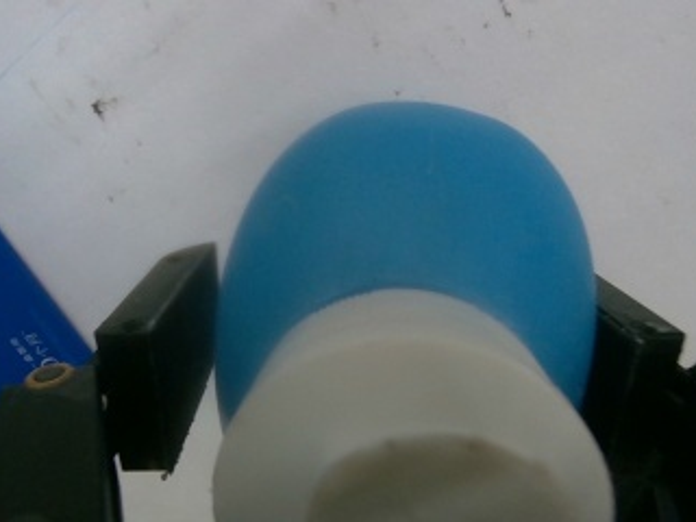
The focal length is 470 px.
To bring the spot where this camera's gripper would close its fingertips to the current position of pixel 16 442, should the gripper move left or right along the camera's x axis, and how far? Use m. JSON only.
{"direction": "left", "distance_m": 0.042}

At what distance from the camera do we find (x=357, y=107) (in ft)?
0.671

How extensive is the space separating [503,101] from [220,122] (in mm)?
126

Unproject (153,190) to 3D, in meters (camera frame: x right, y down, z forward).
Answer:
(-0.095, -0.035, 0.225)

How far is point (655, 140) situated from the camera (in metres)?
0.208

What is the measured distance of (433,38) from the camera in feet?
0.662

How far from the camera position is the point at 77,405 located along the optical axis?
6.1 centimetres

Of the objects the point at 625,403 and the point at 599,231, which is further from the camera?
the point at 599,231

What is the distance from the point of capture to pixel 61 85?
0.704ft

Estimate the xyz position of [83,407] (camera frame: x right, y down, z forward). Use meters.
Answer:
(-0.036, 0.020, 0.061)

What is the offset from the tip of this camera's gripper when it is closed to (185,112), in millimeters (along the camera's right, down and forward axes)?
(-78, -77, 101)

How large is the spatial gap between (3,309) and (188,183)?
10.5 centimetres

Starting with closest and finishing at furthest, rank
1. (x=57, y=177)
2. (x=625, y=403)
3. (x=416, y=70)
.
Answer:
(x=625, y=403) < (x=416, y=70) < (x=57, y=177)

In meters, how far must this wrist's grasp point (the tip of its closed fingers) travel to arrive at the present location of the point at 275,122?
0.128

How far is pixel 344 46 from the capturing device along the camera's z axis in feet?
0.671

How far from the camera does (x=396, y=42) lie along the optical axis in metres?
0.203

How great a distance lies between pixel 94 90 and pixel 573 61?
0.213 m

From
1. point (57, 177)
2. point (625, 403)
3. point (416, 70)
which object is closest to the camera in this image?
point (625, 403)

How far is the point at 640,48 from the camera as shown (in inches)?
7.83

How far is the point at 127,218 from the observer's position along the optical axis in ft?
0.752

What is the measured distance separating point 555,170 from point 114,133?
203 mm

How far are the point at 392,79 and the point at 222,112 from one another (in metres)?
0.078

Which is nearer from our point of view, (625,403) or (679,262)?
(625,403)

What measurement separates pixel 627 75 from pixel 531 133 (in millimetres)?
43

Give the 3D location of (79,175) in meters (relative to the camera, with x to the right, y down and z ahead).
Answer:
(-0.133, -0.043, 0.225)

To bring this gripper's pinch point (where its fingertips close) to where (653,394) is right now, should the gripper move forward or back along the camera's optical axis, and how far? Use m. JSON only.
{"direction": "back", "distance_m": 0.039}

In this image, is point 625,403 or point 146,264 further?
point 146,264
